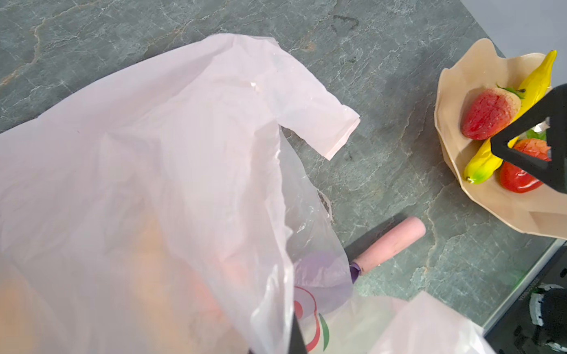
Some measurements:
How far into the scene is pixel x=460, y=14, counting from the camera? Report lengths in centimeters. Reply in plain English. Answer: Pixel x=460, y=14 is at a depth of 49.1 cm.
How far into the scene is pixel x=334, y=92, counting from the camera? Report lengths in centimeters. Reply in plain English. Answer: Pixel x=334, y=92 is at a depth of 38.2 cm.
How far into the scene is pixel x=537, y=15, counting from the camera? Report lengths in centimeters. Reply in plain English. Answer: Pixel x=537, y=15 is at a depth of 47.2 cm.
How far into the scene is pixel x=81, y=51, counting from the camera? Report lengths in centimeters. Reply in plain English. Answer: Pixel x=81, y=51 is at a depth of 31.3 cm.
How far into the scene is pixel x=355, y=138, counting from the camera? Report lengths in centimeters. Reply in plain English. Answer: Pixel x=355, y=138 is at a depth of 37.1 cm.
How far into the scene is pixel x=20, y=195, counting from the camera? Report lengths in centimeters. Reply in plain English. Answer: Pixel x=20, y=195 is at a depth of 25.8 cm.
